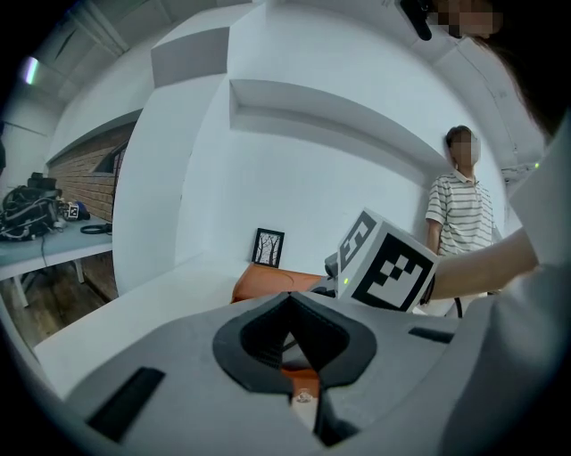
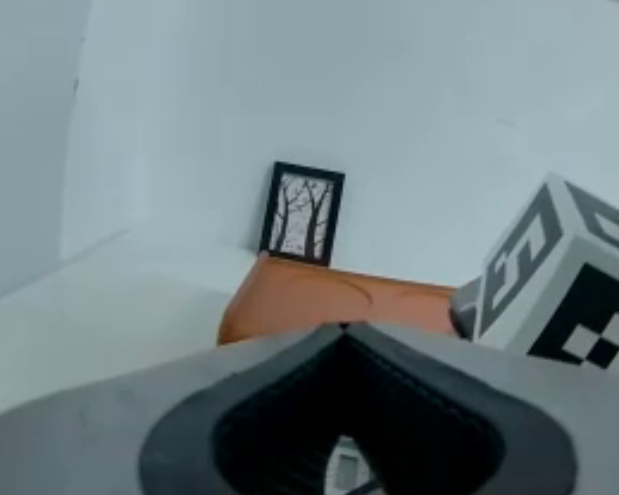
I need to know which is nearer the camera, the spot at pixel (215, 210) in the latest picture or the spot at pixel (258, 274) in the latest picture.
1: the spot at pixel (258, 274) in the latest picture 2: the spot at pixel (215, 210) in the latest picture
1
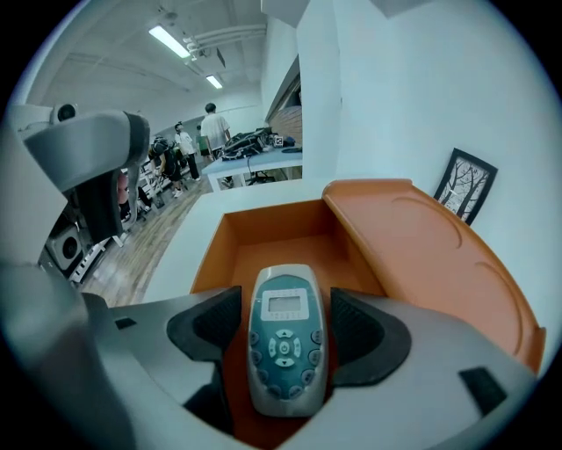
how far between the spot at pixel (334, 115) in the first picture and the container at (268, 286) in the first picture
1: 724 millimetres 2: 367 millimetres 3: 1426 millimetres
1
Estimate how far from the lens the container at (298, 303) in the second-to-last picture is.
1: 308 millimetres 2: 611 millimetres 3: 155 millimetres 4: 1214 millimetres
1
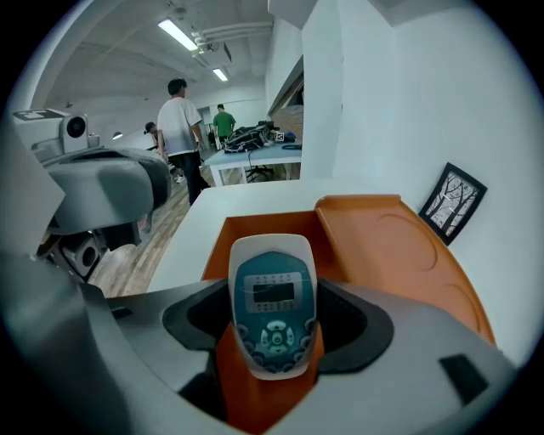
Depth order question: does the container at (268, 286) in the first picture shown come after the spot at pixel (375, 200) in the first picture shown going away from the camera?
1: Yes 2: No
2
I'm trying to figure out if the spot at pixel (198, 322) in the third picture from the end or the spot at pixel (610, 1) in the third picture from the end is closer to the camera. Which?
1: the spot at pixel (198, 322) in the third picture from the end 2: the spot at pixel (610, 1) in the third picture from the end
1
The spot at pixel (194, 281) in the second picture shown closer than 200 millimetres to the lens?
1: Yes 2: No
2
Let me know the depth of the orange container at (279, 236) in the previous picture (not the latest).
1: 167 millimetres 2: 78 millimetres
1
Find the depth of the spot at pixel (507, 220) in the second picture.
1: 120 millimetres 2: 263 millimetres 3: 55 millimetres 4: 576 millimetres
4
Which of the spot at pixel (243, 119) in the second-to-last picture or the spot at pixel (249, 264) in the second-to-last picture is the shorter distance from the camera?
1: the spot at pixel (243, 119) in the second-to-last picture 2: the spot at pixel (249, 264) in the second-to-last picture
2
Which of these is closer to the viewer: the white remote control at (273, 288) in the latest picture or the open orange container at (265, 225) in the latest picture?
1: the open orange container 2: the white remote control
2
